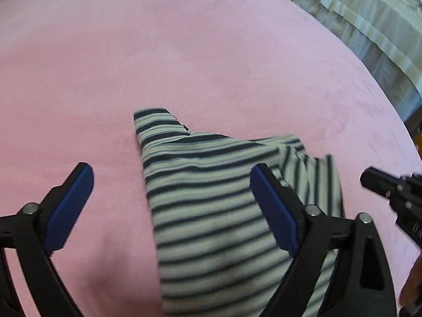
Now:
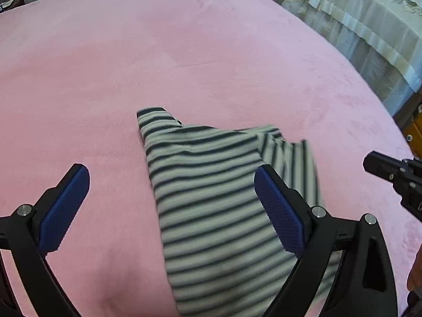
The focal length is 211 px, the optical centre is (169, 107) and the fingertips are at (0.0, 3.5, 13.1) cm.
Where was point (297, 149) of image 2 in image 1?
[321, 165]
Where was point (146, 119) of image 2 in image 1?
[145, 123]
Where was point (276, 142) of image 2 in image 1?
[299, 157]
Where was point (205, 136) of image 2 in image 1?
[217, 147]
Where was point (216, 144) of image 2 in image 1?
[230, 158]
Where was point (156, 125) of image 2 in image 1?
[158, 132]
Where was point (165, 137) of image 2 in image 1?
[168, 148]
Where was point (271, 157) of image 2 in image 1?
[293, 175]
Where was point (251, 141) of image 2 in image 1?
[271, 155]
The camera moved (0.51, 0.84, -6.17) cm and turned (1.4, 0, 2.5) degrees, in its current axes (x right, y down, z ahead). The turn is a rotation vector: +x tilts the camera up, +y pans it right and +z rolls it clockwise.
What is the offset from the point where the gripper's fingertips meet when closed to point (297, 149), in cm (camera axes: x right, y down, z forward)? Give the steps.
In image 1: (321, 165)
Lens distortion: too large to triangulate
Depth: about 28.1 cm
Right of the camera: about 20.1 cm
Down from the camera: about 6.6 cm
Offset = (right, down, depth) - fingertips = (20.1, 6.6, 28.1) - (0.0, 3.5, 13.1) = (20.1, 3.1, 15.0) cm
Between the fingers? no
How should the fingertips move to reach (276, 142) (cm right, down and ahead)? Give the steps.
In image 1: (299, 157)
Lens distortion: too large to triangulate
Depth: about 29.2 cm
Right of the camera: about 16.6 cm
Down from the camera: about 5.4 cm
Offset = (right, down, depth) - fingertips = (16.6, 5.4, 29.2) - (0.0, 3.5, 13.1) = (16.6, 1.9, 16.1) cm
Between the fingers? no
